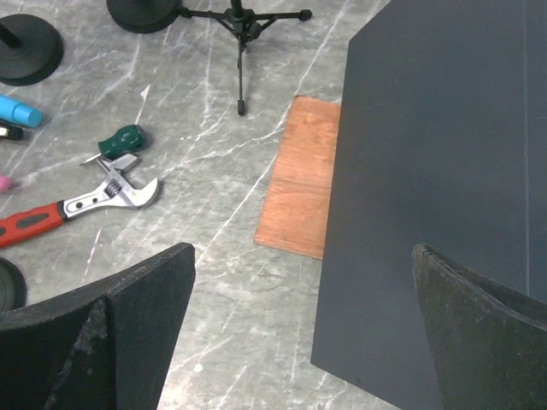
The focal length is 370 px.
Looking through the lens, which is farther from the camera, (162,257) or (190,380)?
(190,380)

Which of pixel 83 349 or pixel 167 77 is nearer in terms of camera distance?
pixel 83 349

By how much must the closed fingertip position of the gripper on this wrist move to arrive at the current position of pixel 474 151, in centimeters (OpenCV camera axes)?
(14.3, -5.9, 12.0)

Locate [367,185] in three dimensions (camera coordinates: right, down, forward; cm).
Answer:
(10.5, -2.1, 40.0)

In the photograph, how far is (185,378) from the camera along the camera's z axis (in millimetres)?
471

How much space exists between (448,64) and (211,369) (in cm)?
43.3

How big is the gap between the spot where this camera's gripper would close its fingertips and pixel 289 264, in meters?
0.350

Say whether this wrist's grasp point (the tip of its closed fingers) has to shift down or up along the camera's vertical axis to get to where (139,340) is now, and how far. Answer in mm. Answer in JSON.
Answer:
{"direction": "down", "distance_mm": 20}

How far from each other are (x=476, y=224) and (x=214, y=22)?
1.641 ft

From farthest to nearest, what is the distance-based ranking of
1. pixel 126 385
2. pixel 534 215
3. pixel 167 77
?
1. pixel 167 77
2. pixel 534 215
3. pixel 126 385

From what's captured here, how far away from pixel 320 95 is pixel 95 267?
0.388m

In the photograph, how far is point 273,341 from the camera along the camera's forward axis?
1.554ft

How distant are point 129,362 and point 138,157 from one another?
18.33 inches

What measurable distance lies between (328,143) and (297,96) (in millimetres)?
85

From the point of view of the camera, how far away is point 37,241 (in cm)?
51.9

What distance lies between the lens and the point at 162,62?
56.9cm

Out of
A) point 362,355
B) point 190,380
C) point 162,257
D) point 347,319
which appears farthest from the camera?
point 190,380

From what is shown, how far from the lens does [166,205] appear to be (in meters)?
0.520

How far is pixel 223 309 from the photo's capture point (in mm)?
485

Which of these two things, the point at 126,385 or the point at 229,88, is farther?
the point at 229,88

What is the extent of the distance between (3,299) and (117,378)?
49.1 centimetres

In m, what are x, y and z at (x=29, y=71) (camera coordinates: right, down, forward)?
(-0.340, -0.188, 0.557)

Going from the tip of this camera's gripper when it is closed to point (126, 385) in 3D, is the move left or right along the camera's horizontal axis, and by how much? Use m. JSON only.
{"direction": "left", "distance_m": 0.050}

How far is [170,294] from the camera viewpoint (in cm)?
13.0

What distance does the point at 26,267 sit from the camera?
0.512m

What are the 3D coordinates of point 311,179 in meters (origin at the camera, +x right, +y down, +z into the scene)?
(0.053, -0.034, 0.504)

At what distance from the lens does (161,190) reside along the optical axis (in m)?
0.526
